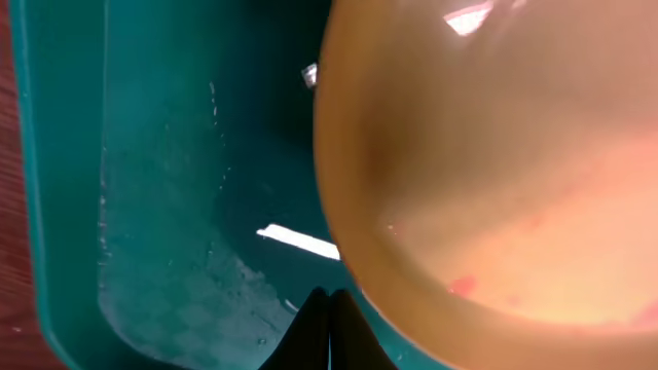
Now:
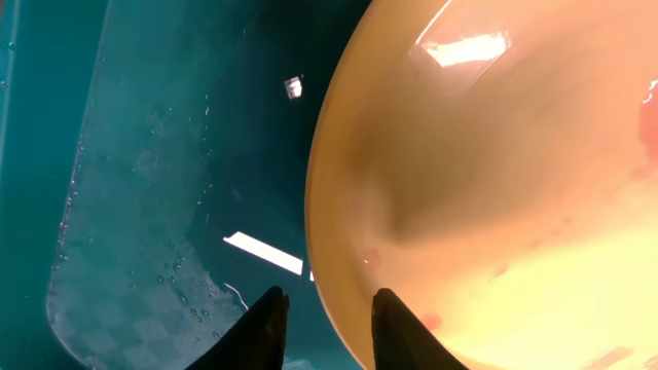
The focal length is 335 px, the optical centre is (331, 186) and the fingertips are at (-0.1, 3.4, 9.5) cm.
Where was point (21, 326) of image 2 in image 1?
[79, 319]
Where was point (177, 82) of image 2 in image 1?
[180, 76]
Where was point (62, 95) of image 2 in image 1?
[81, 103]
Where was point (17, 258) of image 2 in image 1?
[69, 258]
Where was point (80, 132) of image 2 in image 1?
[102, 135]
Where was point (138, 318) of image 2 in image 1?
[181, 305]
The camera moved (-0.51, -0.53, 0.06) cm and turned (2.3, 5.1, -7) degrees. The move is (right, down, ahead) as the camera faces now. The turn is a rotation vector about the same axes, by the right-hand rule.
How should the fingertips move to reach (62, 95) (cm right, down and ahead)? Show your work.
Match in image 1: (81, 103)
Lens distortion: small
Corrected for the turn = (81, 103) rotated by (-2.3, -5.1, 7) degrees = (47, 78)
Parallax in y = 78 - 95 = -17 px
Pixels from centre = 78 - 186 = -108 px
Depth = (focal length × move down - pixels from centre × move ahead) / parallax = (335 × (-0.53) - (-108) × 0.06) / (-17) = (-177.55 - (-6.48)) / (-17) = -171.07 / (-17) = 10.1 cm
Right of the camera = (x - centre x) × depth / focal length = (62 - 331) × 10.1 / 335 = -8.1 cm
Down from the camera = (y - centre y) × depth / focal length = (95 - 186) × 10.1 / 335 = -2.7 cm
Offset = (right, down, depth) - fingertips = (-8.1, -2.7, 10.1) - (-0.1, 3.4, 9.5) = (-8.0, -6.1, 0.6) cm
Between the fingers? no
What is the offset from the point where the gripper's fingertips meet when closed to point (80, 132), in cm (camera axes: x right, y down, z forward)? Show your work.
Match in image 1: (102, 135)
Lens distortion: small
Corrected for the turn = (102, 135) rotated by (-2.3, -5.1, 7) degrees = (65, 115)
Parallax in y = 115 - 132 = -17 px
Pixels from centre = 115 - 186 = -71 px
Depth = (focal length × move down - pixels from centre × move ahead) / parallax = (335 × (-0.53) - (-71) × 0.06) / (-17) = (-177.55 - (-4.26)) / (-17) = -173.29 / (-17) = 10.2 cm
Right of the camera = (x - centre x) × depth / focal length = (80 - 331) × 10.2 / 335 = -7.6 cm
Down from the camera = (y - centre y) × depth / focal length = (132 - 186) × 10.2 / 335 = -1.6 cm
Offset = (right, down, depth) - fingertips = (-7.6, -1.6, 10.2) - (-0.1, 3.4, 9.5) = (-7.5, -5.0, 0.7) cm
Between the fingers? no
